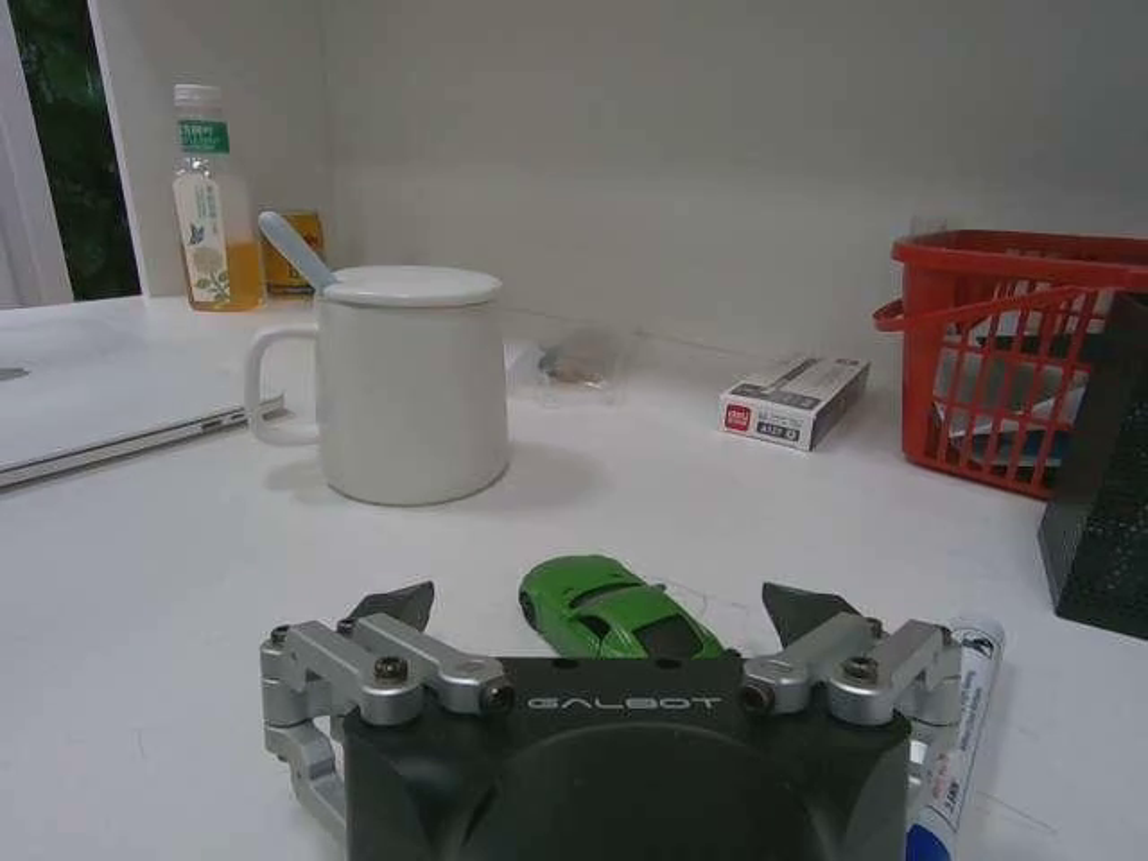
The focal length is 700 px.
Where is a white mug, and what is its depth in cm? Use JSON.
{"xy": [408, 431], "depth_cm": 30.2}
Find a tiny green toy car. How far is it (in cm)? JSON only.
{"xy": [592, 608], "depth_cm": 20.9}
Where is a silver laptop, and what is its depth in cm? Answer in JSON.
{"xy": [90, 395], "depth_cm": 41.0}
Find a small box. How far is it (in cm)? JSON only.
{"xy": [786, 404], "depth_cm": 39.5}
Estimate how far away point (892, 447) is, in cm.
40.2
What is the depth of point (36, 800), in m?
0.166
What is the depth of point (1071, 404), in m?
0.314
